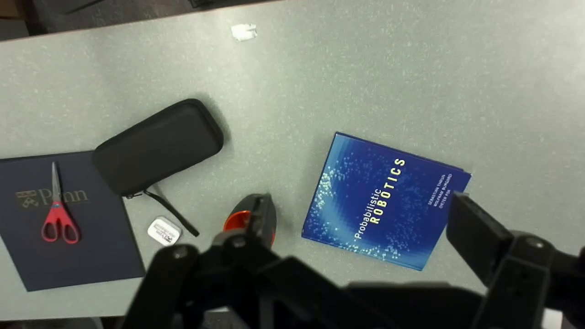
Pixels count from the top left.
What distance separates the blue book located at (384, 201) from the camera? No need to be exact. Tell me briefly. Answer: The blue book located at (384, 201) lies at roughly 58 centimetres from the camera.
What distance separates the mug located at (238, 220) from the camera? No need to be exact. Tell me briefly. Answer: The mug located at (238, 220) lies at roughly 61 centimetres from the camera.
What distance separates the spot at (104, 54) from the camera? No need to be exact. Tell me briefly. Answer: The spot at (104, 54) lies at roughly 57 centimetres from the camera.
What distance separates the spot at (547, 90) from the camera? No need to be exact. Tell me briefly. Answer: The spot at (547, 90) lies at roughly 53 centimetres from the camera.
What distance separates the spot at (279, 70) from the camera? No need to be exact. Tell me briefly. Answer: The spot at (279, 70) lies at roughly 55 centimetres from the camera.
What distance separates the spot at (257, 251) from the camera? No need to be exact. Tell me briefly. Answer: The spot at (257, 251) lies at roughly 11 centimetres from the camera.
